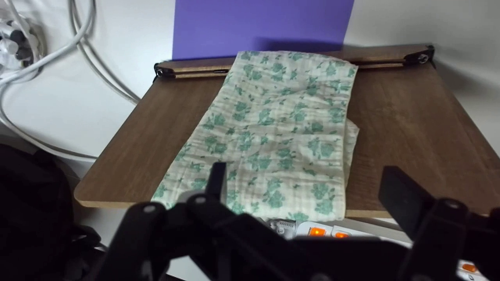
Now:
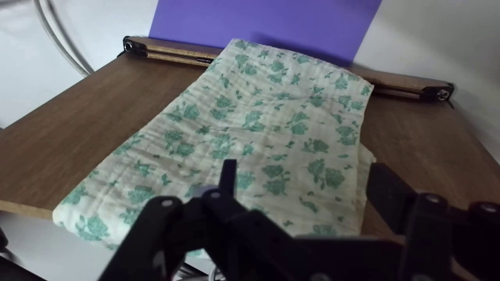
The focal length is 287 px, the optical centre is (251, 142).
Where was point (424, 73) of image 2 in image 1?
[408, 40]
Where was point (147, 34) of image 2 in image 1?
[170, 57]
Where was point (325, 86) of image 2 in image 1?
[318, 75]
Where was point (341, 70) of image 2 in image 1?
[330, 59]
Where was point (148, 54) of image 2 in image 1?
[176, 76]
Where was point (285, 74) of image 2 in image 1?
[284, 72]
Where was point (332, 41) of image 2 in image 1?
[322, 30]
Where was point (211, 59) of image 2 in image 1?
[225, 70]
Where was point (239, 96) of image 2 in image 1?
[251, 99]
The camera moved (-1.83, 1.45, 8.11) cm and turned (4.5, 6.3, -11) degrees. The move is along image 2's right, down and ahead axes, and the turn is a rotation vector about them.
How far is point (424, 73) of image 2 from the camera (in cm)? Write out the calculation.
In image 1: (408, 40)
Lens distortion: small
With the camera's turn undone = (408, 40) rotated by (-4.5, -6.3, 11) degrees = (380, 96)
Parallax in x = 380 - 424 = -44 px
Pixels from centre = 380 - 251 = 129 px
Depth = (focal length · move right - pixels from centre · move ahead) / parallax = (287 · (-1.83) - 129 · 8.11) / (-44) = (-525.21 - 1046.19) / (-44) = -1571.4 / (-44) = 35.7 cm
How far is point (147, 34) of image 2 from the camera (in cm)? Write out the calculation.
In image 1: (170, 57)
Lens distortion: small
With the camera's turn undone = (170, 57) rotated by (-4.5, -6.3, 11) degrees = (153, 61)
Parallax in y = 61 - 34 = 27 px
Pixels from centre = 61 - 142 = -81 px
Depth = (focal length · move down - pixels from centre · move ahead) / parallax = (287 · 1.45 - (-81) · 8.11) / 27 = (416.15 - (-656.91)) / 27 = 1073.06 / 27 = 39.7 cm
